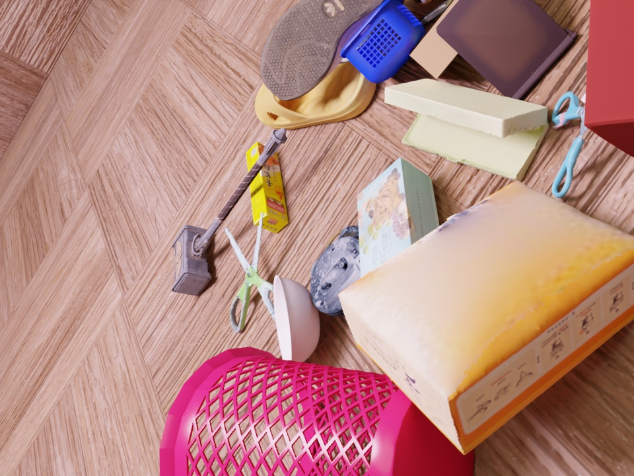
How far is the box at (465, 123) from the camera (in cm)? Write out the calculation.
Edge pixels: (384, 101), (541, 142)
Real size parallel to the image plane ≈ 17.3 cm
Size in the image = √((541 - 384)² + (142 - 101)²) = 162 px
Focal length ≈ 610 px
Distance from the camera = focal length × real size / size in the image = 610 × 17.3 / 162 = 65.1 cm
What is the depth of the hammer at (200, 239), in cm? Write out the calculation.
Edge pixels: (274, 130), (186, 294)
Real size parallel to the image plane ≈ 26.4 cm
Size in the image = √((274 - 186)² + (294 - 130)²) = 186 px
Distance from the camera = focal length × real size / size in the image = 610 × 26.4 / 186 = 86.6 cm
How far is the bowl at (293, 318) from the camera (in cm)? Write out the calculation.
Edge pixels: (294, 280), (300, 362)
Real size parallel to the image plane ≈ 9.4 cm
Size in the image = √((300 - 294)² + (362 - 280)²) = 82 px
Distance from the camera = focal length × real size / size in the image = 610 × 9.4 / 82 = 69.9 cm
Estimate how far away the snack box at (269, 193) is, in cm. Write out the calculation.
Edge pixels: (259, 142), (272, 232)
Real size parallel to the image plane ≈ 13.2 cm
Size in the image = √((272 - 259)² + (232 - 142)²) = 91 px
Distance from the camera = focal length × real size / size in the image = 610 × 13.2 / 91 = 88.5 cm
